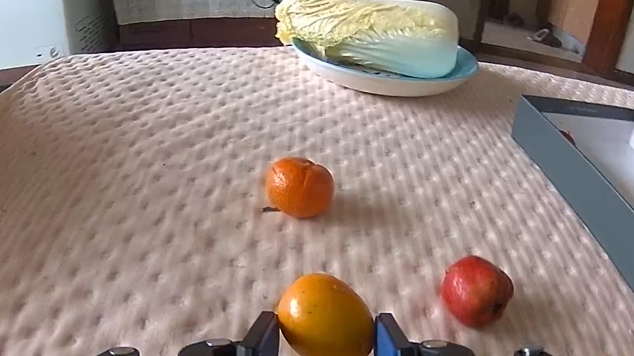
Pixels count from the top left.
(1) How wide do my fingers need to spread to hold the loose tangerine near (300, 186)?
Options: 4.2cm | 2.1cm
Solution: 4.2cm
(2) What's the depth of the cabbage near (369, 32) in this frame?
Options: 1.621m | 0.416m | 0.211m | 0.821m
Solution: 0.416m
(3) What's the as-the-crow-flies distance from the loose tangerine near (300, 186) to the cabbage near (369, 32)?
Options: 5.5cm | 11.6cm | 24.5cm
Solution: 24.5cm
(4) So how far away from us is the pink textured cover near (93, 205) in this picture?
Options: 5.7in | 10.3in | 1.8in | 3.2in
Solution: 10.3in
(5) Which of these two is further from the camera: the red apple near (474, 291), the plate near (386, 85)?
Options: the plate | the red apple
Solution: the plate
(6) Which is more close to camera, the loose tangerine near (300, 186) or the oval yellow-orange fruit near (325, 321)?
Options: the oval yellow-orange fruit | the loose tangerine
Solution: the oval yellow-orange fruit
